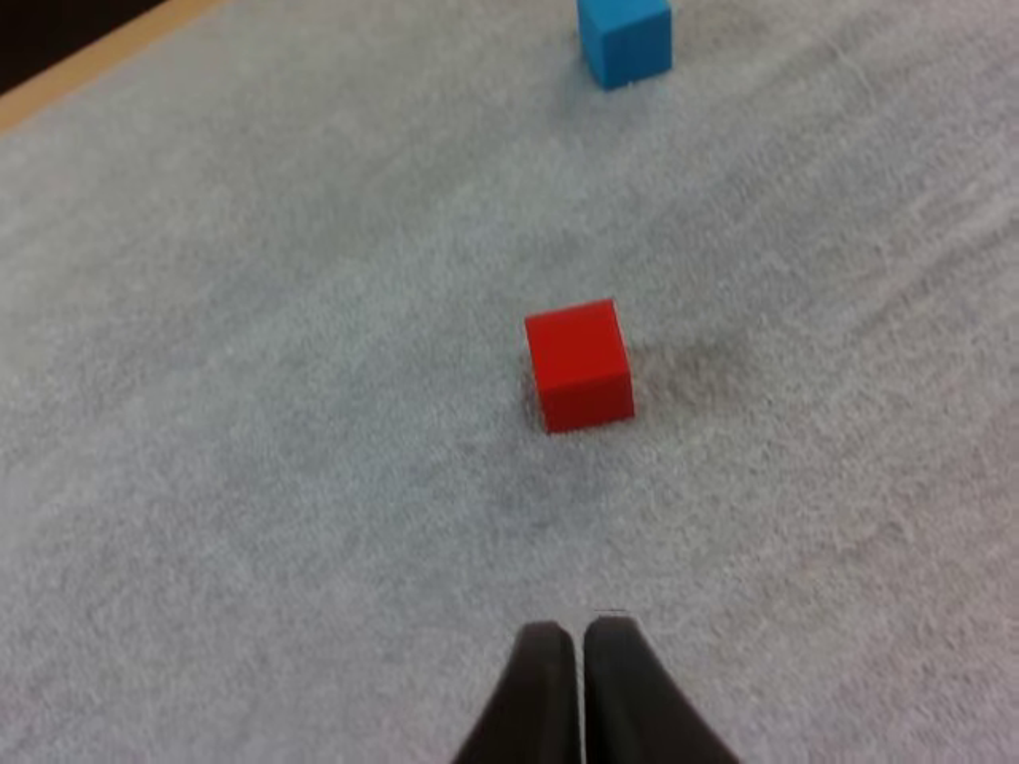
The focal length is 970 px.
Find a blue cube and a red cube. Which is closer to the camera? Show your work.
Blue cube: at (624, 38), depth ≈ 49.9 cm
Red cube: at (578, 363), depth ≈ 39.1 cm
Compare the depths: 39.1 < 49.9
Closer: red cube
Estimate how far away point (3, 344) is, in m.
0.49
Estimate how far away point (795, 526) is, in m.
0.38
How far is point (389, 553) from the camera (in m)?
0.40
